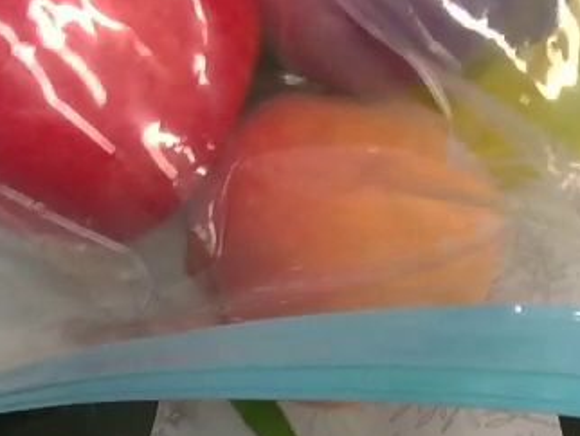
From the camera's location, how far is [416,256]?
6.09 inches

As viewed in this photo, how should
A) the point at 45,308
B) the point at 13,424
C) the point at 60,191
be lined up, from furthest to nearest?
1. the point at 45,308
2. the point at 60,191
3. the point at 13,424

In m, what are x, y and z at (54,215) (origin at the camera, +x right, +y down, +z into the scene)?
(-0.049, 0.000, 0.153)

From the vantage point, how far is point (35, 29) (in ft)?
0.469

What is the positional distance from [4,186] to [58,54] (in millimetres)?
29

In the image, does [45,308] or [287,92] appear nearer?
[287,92]

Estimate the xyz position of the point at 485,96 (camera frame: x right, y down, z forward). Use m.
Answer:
(0.047, -0.029, 0.168)

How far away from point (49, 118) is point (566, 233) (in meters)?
0.150

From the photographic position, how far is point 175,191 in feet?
0.504

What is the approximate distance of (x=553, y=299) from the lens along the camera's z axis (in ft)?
0.692

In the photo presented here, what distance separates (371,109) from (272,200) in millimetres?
33

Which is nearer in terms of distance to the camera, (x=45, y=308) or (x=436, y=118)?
(x=436, y=118)

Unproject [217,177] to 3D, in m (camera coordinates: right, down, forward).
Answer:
(-0.015, -0.009, 0.156)

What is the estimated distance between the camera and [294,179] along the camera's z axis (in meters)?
0.155

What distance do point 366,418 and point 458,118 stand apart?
9.4 cm

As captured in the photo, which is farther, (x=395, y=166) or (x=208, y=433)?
(x=208, y=433)

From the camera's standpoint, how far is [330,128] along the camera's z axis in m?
0.160

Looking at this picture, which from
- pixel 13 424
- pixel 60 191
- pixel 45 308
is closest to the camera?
pixel 13 424

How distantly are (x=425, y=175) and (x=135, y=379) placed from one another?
7.5cm

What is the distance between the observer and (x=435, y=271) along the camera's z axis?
15.6 centimetres

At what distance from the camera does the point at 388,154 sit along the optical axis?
0.158 m

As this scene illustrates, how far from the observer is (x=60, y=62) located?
14.4cm

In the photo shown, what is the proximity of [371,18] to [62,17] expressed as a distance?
0.063 meters
